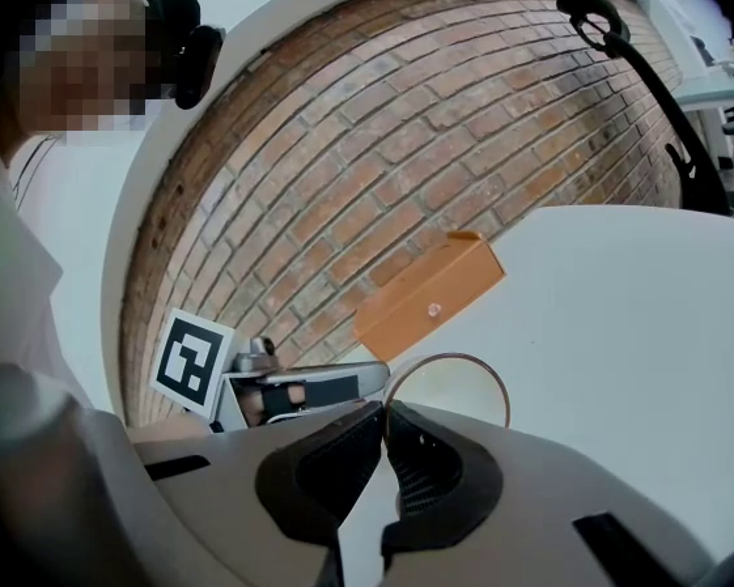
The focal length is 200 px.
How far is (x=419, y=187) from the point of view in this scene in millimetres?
361

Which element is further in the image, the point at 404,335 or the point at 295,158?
the point at 295,158

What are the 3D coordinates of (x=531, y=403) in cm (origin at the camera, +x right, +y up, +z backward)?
(12.6, -8.4, -11.0)

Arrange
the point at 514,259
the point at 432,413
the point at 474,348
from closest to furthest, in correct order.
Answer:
1. the point at 432,413
2. the point at 474,348
3. the point at 514,259

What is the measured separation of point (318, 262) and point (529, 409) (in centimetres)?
41.6

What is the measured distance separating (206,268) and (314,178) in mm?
359

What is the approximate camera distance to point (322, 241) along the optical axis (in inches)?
16.00

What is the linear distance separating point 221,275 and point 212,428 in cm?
45.2

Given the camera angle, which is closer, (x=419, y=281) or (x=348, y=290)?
(x=419, y=281)

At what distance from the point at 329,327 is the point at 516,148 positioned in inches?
23.31

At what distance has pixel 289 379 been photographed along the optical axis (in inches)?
5.09

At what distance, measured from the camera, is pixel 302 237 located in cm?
40.7

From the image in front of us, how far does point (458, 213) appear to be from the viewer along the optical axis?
36.9 cm

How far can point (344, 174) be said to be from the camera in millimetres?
365

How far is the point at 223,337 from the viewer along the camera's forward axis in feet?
0.387

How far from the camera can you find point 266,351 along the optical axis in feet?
0.564

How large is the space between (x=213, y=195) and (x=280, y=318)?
0.341 m

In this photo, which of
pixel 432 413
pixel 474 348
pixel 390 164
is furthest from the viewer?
pixel 390 164

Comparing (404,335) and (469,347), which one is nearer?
(469,347)

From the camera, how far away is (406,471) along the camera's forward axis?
0.250 feet

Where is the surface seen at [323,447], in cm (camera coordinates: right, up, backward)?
(-1.6, -5.5, -5.9)

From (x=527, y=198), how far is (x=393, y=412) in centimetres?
50.5

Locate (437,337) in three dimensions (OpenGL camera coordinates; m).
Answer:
(0.103, -0.064, -0.272)
